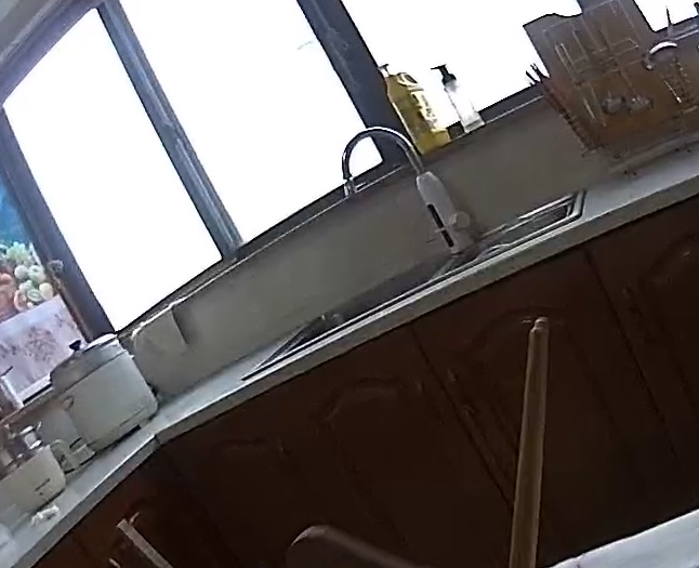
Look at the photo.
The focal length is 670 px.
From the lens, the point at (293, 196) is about 81.8 in away.
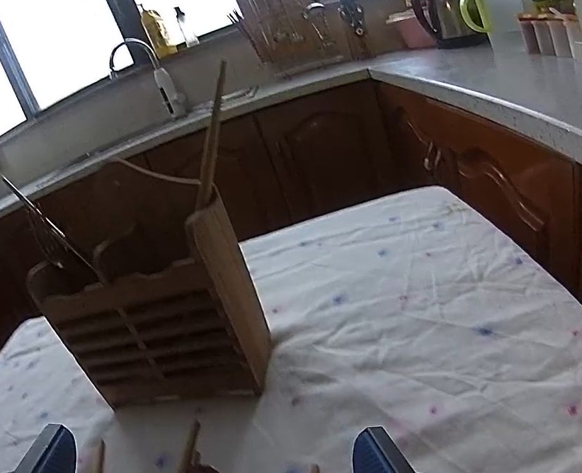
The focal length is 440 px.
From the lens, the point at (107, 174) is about 12.2 in away.
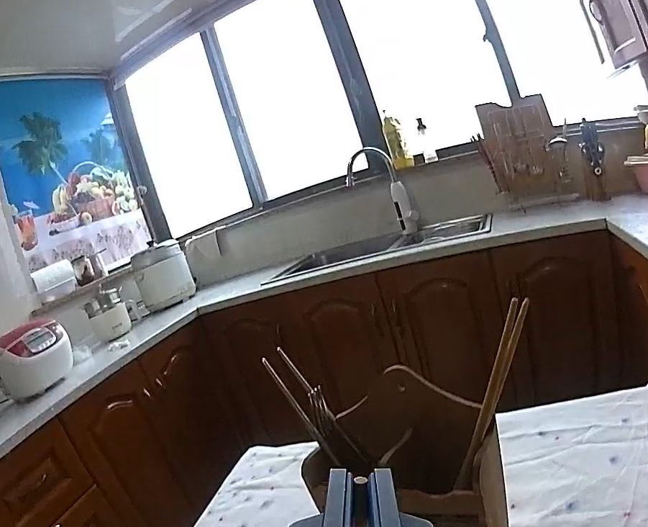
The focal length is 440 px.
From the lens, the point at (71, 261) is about 72.6 in away.
